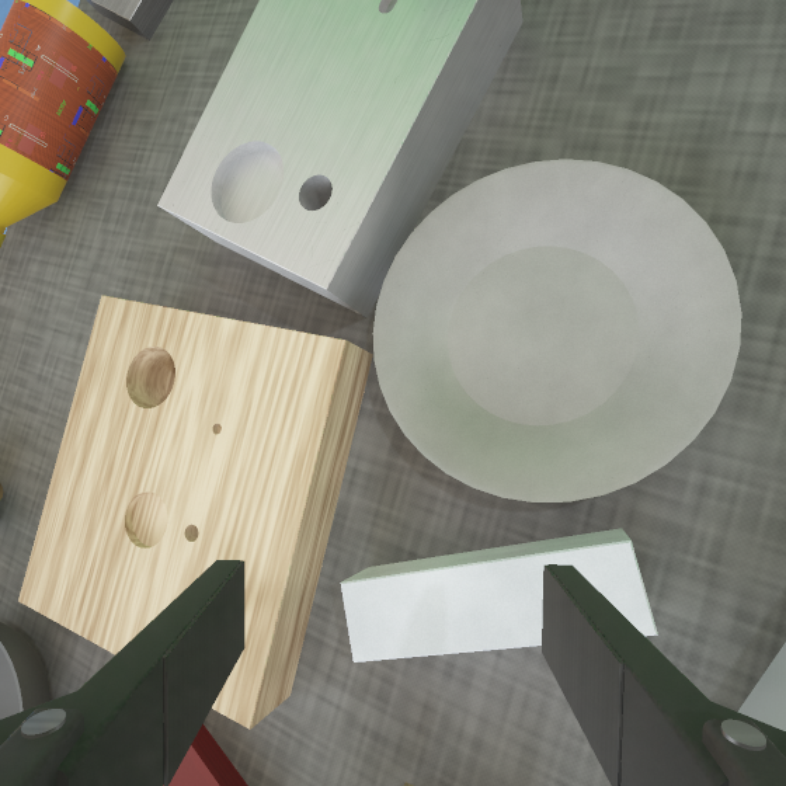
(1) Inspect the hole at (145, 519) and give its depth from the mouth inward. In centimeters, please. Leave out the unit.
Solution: 0.5
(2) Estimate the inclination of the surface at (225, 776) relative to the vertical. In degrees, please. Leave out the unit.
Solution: 1
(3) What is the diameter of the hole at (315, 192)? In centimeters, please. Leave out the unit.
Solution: 2.0
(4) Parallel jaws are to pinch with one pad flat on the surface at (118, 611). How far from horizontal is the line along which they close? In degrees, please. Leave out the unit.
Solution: 90
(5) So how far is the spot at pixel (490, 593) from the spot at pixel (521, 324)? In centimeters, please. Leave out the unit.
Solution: 13.3
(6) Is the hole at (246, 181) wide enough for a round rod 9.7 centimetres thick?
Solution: no
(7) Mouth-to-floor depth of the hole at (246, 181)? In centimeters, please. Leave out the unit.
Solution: 0.8
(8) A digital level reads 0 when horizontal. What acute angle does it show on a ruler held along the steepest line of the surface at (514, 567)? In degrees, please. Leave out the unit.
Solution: 0
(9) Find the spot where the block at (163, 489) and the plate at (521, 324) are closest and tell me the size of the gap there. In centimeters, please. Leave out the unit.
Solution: 0.9
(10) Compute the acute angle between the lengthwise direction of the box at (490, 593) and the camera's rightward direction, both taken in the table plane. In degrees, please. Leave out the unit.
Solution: 12
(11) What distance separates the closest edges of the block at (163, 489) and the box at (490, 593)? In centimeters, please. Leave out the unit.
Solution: 2.8
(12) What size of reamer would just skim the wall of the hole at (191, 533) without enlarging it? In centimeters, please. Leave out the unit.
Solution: 0.9
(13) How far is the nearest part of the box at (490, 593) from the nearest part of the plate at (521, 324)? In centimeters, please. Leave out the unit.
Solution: 1.8
